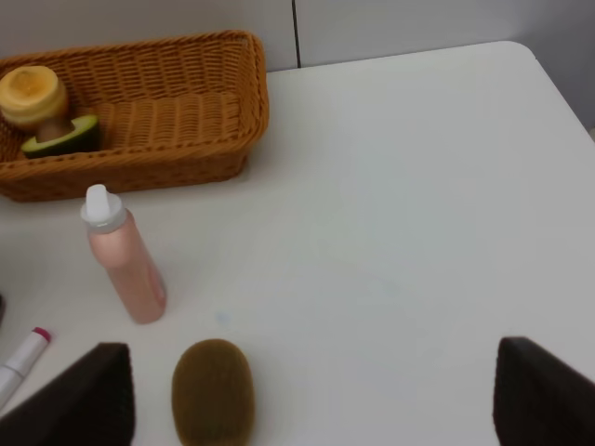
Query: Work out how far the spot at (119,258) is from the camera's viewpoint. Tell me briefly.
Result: Estimated at 38.1 cm.
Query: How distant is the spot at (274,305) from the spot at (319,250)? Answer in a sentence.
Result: The distance is about 6.5 cm.
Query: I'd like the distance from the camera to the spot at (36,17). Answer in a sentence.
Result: The spot at (36,17) sits about 59.2 cm away.
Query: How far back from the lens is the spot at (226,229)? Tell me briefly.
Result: 50.3 cm, roughly.
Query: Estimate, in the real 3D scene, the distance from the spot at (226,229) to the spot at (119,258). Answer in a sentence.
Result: My estimate is 13.6 cm.
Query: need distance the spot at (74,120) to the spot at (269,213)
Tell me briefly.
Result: About 22.0 cm apart.
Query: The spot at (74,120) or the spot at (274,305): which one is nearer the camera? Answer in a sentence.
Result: That would be the spot at (274,305).
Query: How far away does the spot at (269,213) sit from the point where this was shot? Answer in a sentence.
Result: The depth is 51.1 cm.
